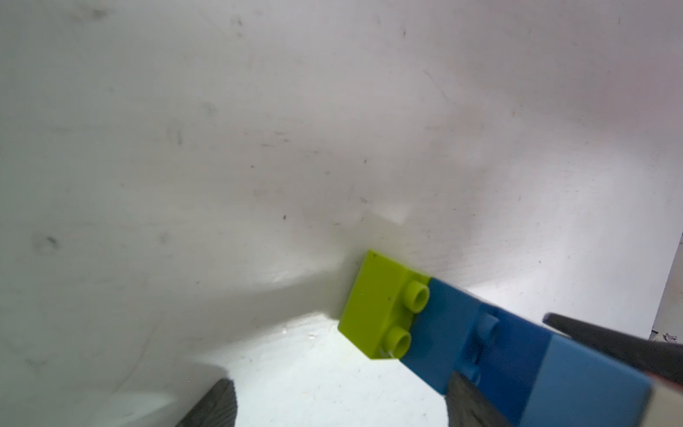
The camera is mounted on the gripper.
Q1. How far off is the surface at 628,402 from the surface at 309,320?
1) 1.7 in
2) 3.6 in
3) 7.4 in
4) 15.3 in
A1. 2

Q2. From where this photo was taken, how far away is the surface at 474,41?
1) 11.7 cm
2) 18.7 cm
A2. 1

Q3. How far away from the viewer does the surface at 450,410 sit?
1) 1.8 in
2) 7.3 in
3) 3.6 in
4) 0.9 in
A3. 3

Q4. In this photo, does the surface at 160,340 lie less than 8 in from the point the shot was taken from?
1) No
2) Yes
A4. 2

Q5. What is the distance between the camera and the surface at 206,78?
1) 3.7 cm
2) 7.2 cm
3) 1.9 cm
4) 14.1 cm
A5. 2

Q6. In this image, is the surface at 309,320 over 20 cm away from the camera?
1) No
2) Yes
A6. 1

